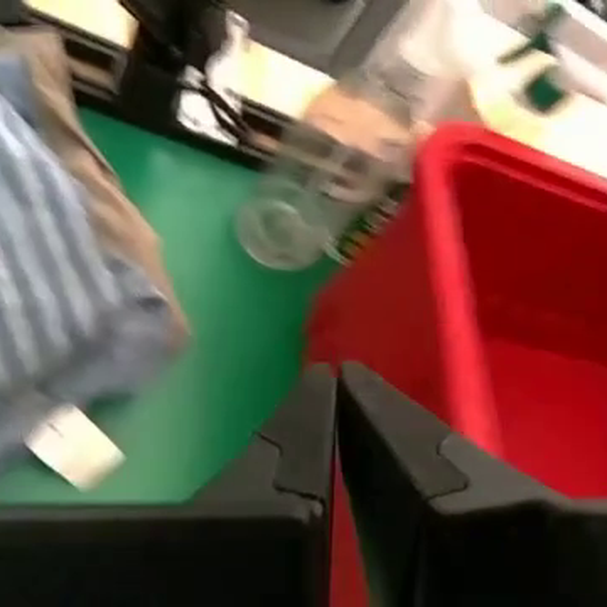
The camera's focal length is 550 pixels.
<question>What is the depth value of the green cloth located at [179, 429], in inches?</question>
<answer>The depth is 15.5 in.</answer>
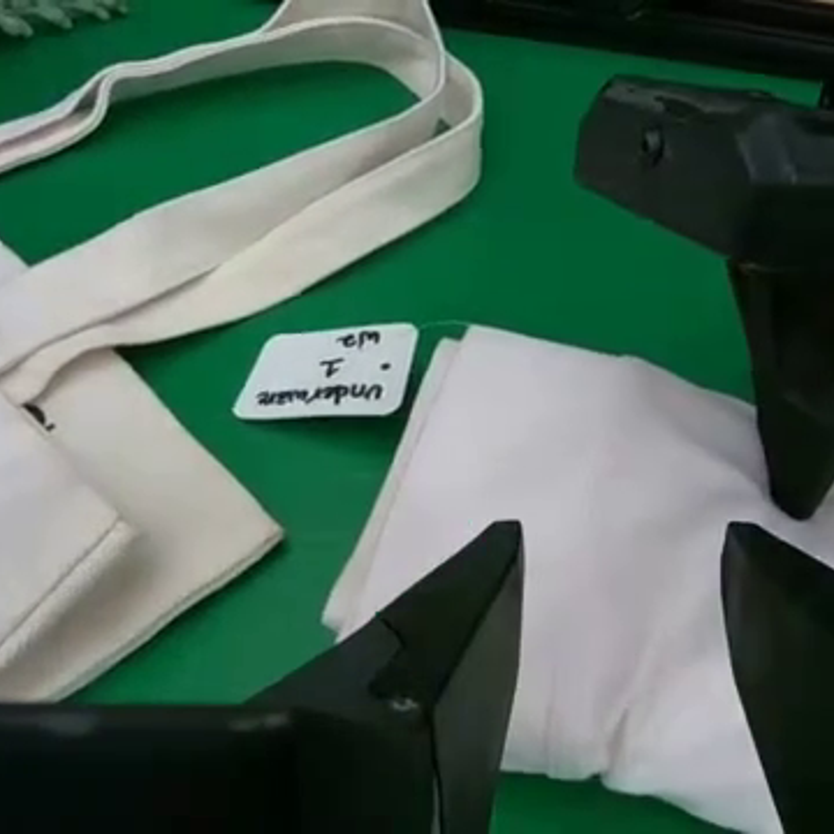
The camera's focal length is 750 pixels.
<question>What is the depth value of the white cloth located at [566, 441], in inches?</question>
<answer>The depth is 7.8 in.</answer>
